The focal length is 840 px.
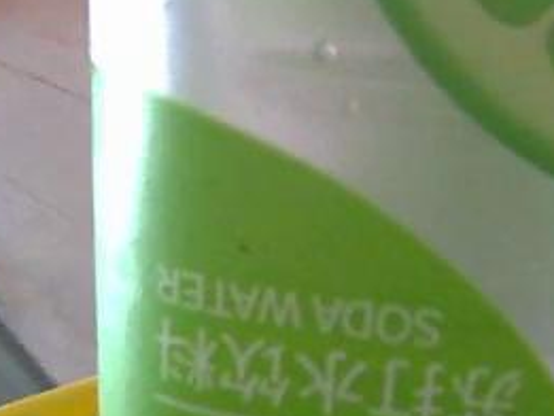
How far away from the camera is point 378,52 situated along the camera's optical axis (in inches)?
2.16

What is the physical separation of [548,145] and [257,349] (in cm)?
2.5

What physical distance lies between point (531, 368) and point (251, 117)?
2.6 centimetres

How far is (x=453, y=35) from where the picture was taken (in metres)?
0.05

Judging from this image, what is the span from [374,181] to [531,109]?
0.01 meters

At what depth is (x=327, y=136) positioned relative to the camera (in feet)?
0.19

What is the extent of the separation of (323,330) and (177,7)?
25mm

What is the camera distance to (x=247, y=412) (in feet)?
0.21

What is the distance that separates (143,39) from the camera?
59 mm

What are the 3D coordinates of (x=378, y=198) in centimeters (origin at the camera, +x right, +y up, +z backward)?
(0.7, 0.1, -5.7)

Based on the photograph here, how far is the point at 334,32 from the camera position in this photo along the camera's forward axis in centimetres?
5.5

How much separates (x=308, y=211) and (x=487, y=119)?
0.045 ft

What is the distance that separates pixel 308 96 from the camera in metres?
0.06

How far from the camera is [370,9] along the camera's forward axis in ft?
0.18

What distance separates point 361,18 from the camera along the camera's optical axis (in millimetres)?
54

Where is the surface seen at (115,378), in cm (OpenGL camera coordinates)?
(-1.2, -1.3, -6.8)

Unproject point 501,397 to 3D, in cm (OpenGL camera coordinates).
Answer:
(1.6, -1.3, -6.0)
